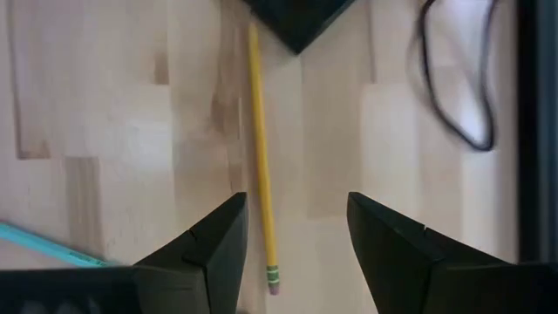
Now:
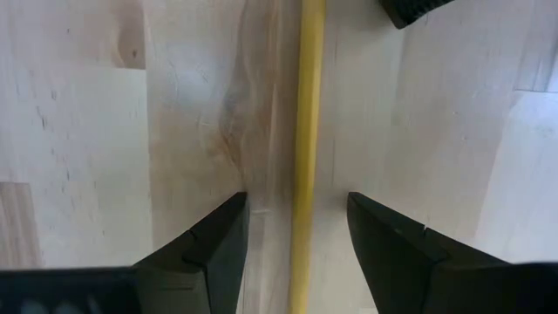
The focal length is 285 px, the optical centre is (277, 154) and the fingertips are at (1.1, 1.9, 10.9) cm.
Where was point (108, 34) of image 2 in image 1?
[147, 63]
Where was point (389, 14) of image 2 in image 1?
[290, 48]
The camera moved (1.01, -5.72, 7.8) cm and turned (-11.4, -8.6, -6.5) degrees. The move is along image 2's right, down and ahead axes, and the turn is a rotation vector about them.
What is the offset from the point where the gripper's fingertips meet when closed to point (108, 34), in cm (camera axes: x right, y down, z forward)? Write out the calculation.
In image 1: (147, 63)
Lens distortion: small
Without the rotation = (147, 63) rotated by (11.4, 8.6, 6.5) degrees = (201, -10)
Shift in x = 201 - 108 = 93 px
Pixels from centre = 201 - 277 = -76 px
Depth = (focal length · move right - pixels from centre · move ahead) / shift = (285 · 1.01 - (-76) · 7.8) / 93 = (287.85 - (-592.8)) / 93 = 880.65 / 93 = 9.5 cm
Right of the camera = (x - centre x) · depth / focal length = (108 - 277) · 9.5 / 285 = -5.6 cm
Down from the camera = (y - centre y) · depth / focal length = (34 - 154) · 9.5 / 285 = -4.0 cm
Offset = (right, down, depth) - fingertips = (-5.6, -4.0, 9.5) - (1.1, 1.9, 10.9) = (-6.7, -5.9, -1.4) cm
Would closing now pinch that exact spot? no
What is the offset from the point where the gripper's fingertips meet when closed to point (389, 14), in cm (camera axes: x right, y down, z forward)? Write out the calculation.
In image 1: (290, 48)
Lens distortion: small
Without the rotation = (290, 48) rotated by (11.4, 8.6, 6.5) degrees = (354, -21)
Shift in x = 354 - 389 = -35 px
Pixels from centre = 354 - 277 = 77 px
Depth = (focal length · move right - pixels from centre · move ahead) / shift = (285 · 1.01 - 77 · 7.8) / (-35) = (287.85 - 600.6) / (-35) = -312.75 / (-35) = 8.9 cm
Right of the camera = (x - centre x) · depth / focal length = (389 - 277) · 8.9 / 285 = 3.5 cm
Down from the camera = (y - centre y) · depth / focal length = (14 - 154) · 8.9 / 285 = -4.4 cm
Offset = (right, down, depth) - fingertips = (3.5, -4.4, 8.9) - (1.1, 1.9, 10.9) = (2.4, -6.3, -2.0) cm
Would closing now pinch that exact spot? no
